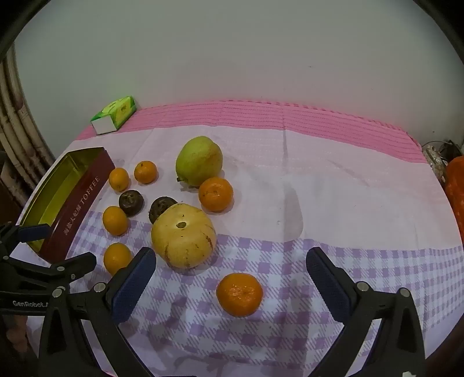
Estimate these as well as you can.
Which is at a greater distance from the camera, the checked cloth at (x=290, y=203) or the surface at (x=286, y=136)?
the surface at (x=286, y=136)
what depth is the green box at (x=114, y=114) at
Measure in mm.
roughly 389 millimetres
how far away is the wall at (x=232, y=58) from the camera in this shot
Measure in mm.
roughly 351 millimetres
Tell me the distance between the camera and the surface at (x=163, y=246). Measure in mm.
roughly 147 millimetres
